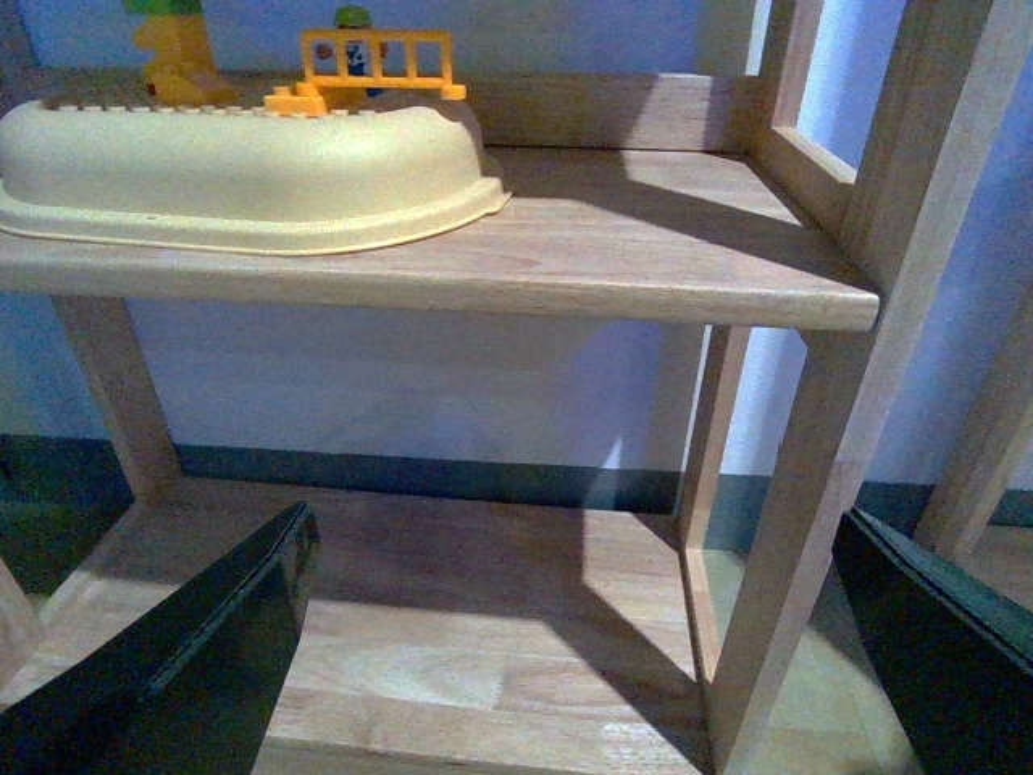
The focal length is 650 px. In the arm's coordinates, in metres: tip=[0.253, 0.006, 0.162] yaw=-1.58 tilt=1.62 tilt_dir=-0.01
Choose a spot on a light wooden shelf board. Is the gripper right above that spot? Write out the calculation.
Light wooden shelf board: pixel (646, 260)
Going straight down, the gripper lands: below the image
Gap right in the image ≈ 0.050 m
Gap up in the image ≈ 0.207 m
Image right, in the arm's axes = (cos(yaw), sin(yaw)) = (cos(-1.58), sin(-1.58)) = (-0.009, -1.000)
Image up, in the arm's axes = (-sin(yaw), cos(yaw)) = (1.000, -0.009)
Move = gap right × image right + gap up × image up = 0.050 × (-0.009, -1.000) + 0.207 × (1.000, -0.009) = (0.207, -0.052) m
Goal = tip + move = (0.253, 0.006) + (0.207, -0.052) = (0.460, -0.046) m
Length of the move = √(0.207² + (-0.052)²) = 0.213 m
Lined up (within 0.02 m)? 0.213 ≥ 0.02, so no
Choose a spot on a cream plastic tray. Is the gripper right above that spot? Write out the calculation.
Cream plastic tray: pixel (242, 163)
Going straight down, the gripper lands: below the image
Gap right in the image ≈ -0.130 m
Gap up in the image ≈ 0.219 m
Image right, in the arm's axes = (cos(yaw), sin(yaw)) = (cos(-1.58), sin(-1.58)) = (-0.009, -1.000)
Image up, in the arm's axes = (-sin(yaw), cos(yaw)) = (1.000, -0.009)
Move = gap right × image right + gap up × image up = -0.130 × (-0.009, -1.000) + 0.219 × (1.000, -0.009) = (0.220, 0.128) m
Goal = tip + move = (0.253, 0.006) + (0.220, 0.128) = (0.473, 0.134) m
Length of the move = √(0.220² + 0.128²) = 0.255 m
Lined up (within 0.02 m)? 0.255 ≥ 0.02, so no
